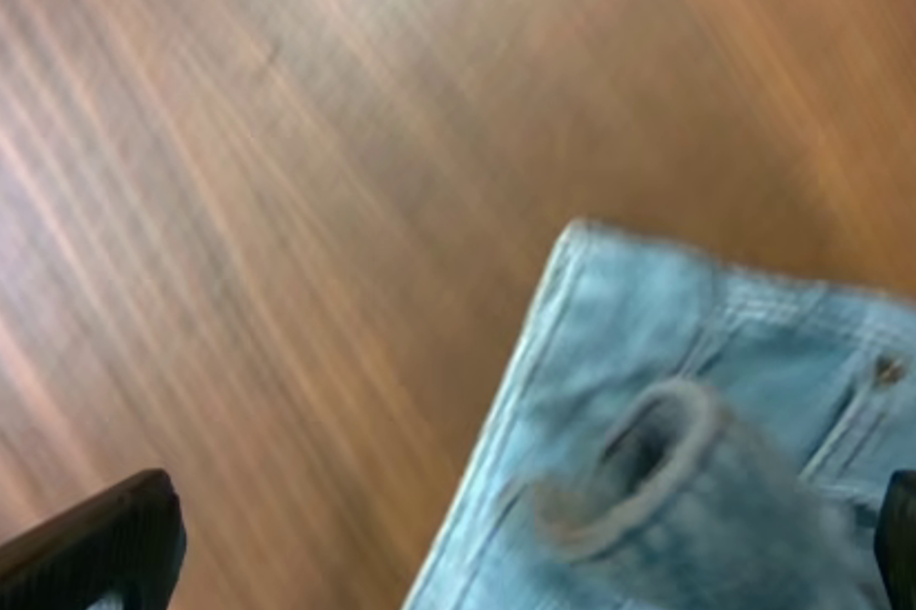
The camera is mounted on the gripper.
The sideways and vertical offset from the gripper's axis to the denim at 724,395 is 2 in to the right and 2 in down.
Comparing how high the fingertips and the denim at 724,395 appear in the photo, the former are lower.
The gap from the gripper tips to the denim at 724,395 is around 5 in.
